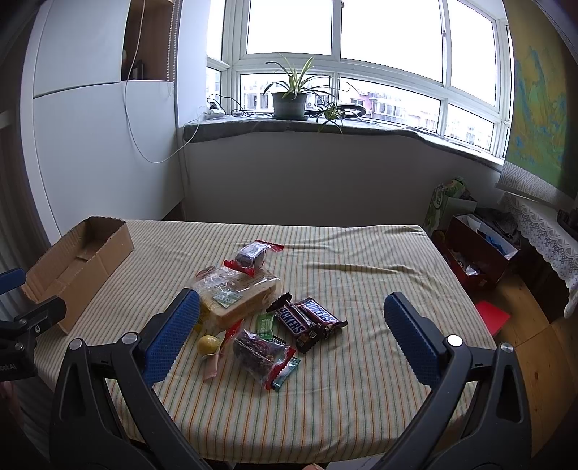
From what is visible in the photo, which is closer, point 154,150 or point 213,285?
point 213,285

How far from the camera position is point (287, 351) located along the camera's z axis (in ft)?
0.70

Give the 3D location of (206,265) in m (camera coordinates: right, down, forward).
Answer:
(-0.146, 0.066, 0.367)

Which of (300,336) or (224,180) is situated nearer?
(300,336)

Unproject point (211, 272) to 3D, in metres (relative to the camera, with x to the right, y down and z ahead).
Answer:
(-0.115, 0.065, 0.308)

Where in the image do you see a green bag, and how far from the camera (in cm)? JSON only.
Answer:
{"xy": [448, 202], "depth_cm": 74.8}

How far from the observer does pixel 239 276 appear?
299mm

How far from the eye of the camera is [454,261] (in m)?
0.66

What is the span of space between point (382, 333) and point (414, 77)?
174.3 cm

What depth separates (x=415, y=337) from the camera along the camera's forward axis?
0.07m

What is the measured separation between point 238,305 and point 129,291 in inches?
8.17

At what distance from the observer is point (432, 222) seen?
847mm

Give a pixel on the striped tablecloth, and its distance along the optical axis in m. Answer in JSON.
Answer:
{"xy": [361, 380], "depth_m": 0.202}

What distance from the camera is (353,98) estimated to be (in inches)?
53.06

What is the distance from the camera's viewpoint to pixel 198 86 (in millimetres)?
852

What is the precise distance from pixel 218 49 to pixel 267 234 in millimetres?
1431

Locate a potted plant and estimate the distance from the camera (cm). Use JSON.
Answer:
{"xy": [289, 97], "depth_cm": 76.0}

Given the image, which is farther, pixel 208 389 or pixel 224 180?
pixel 224 180

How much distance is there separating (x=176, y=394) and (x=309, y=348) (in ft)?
0.55

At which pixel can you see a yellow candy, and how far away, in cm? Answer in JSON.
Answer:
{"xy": [208, 344], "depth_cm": 21.5}

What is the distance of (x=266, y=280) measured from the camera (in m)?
0.30
